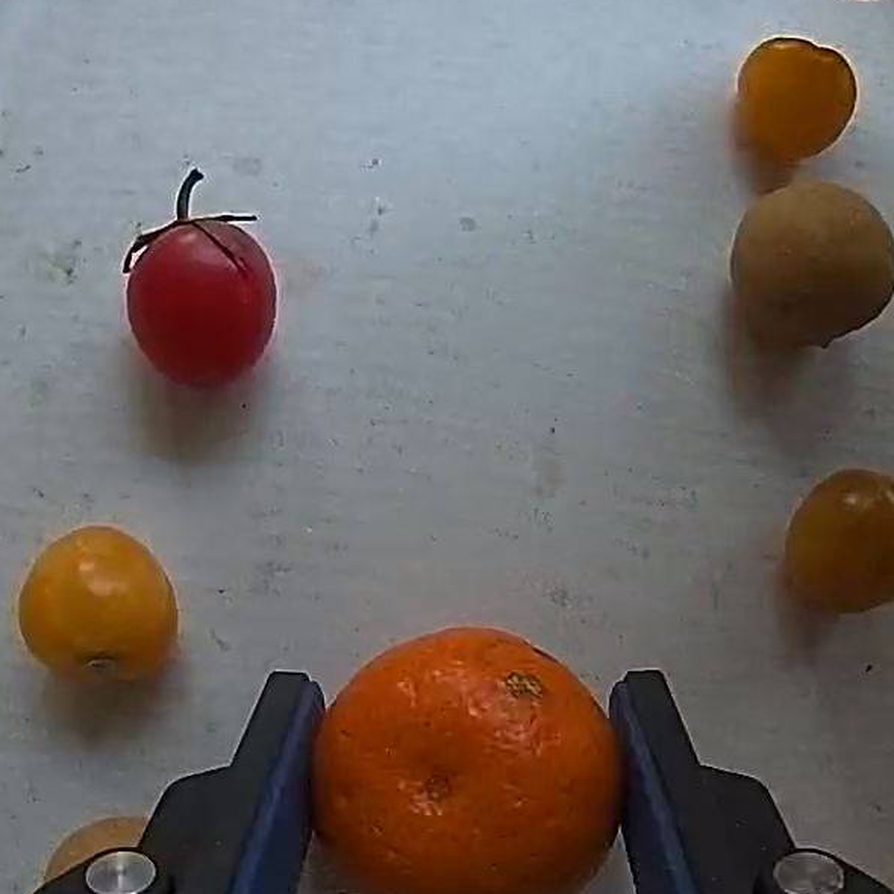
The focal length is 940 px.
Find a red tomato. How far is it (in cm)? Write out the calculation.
Location: (200, 279)
Endpoints: (148, 360), (248, 235)
Size in the image = √((248 − 148)² + (360 − 235)²) = 160 px
Actual size ≈ 2.2 cm
Distance from the camera = focal length × actual size ÷ size in the image = 940 × 2.2 ÷ 160 = 12.9 cm
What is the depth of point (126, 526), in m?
0.133
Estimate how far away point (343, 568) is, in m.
0.135
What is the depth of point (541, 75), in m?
0.157
